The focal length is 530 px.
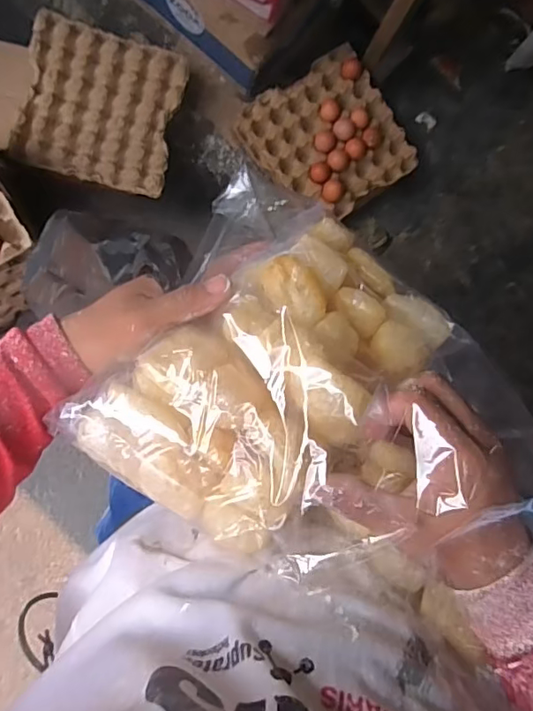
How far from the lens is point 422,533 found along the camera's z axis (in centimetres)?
28.5

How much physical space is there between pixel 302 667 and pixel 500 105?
4.728 feet

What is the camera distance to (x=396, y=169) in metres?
1.186

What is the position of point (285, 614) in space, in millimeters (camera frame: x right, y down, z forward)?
(10, 138, 279)

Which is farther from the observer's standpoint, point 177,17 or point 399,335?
point 177,17

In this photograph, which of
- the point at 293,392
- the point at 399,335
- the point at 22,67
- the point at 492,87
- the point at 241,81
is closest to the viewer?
the point at 293,392

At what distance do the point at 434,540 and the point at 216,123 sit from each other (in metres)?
1.135

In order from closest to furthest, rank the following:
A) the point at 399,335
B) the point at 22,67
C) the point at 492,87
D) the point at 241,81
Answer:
the point at 399,335
the point at 22,67
the point at 241,81
the point at 492,87

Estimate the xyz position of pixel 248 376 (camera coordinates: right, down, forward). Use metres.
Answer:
(-0.011, 0.012, 0.316)

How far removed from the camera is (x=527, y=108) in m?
1.348

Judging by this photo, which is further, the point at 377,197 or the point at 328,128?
the point at 377,197

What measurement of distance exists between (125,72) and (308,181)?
0.433 m

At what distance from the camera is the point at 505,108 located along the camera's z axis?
1.325m

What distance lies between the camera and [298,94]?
113.7cm

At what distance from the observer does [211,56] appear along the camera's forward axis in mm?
1153

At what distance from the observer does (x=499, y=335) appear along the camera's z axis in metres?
1.304

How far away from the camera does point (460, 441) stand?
0.283 metres

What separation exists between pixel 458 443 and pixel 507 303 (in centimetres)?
118.3

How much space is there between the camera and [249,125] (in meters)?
1.121

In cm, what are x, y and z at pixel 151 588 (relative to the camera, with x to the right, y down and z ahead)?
(-6.6, 13.4, 30.2)

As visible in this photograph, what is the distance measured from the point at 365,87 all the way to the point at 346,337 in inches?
39.34

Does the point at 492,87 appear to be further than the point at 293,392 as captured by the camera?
Yes

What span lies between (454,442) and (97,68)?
109.5cm
